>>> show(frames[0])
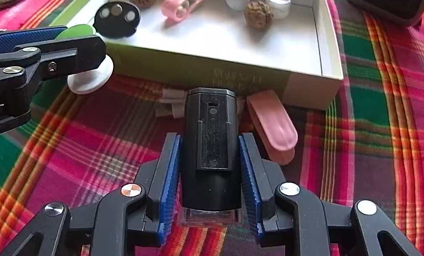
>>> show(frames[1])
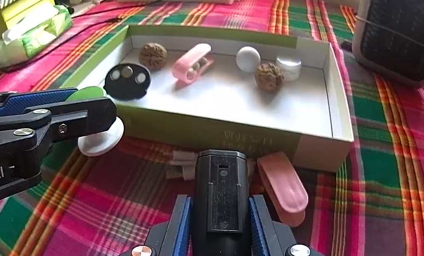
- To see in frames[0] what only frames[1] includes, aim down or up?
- up
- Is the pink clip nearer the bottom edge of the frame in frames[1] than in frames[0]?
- yes
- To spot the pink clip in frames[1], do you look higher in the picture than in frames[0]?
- no
